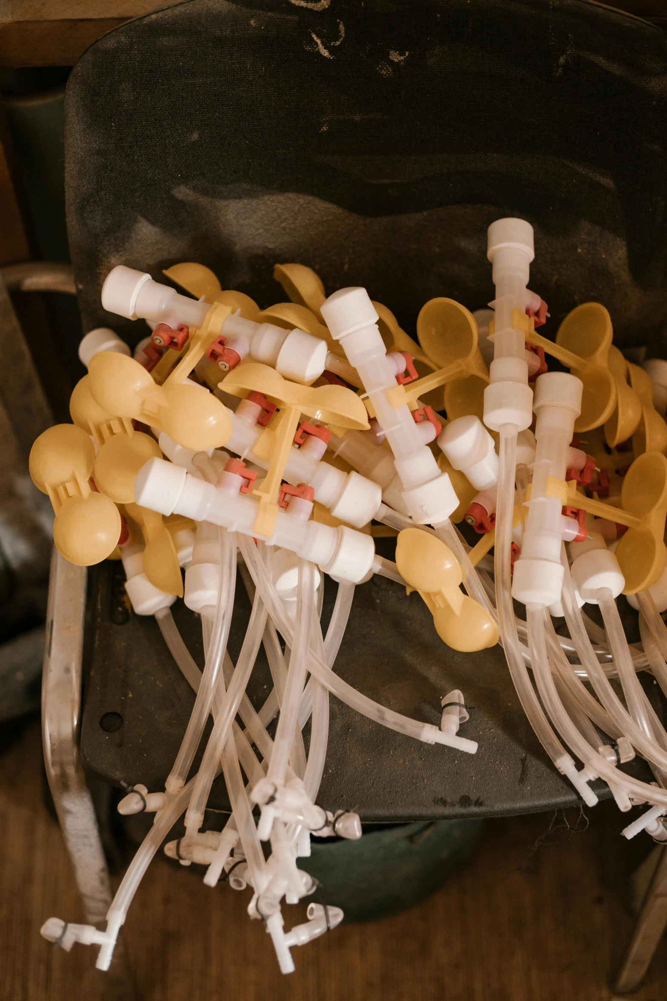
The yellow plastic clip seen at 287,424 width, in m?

0.099 m

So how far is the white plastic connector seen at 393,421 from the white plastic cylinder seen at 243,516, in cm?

11.9 cm

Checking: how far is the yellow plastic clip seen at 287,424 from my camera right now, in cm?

69.8 cm

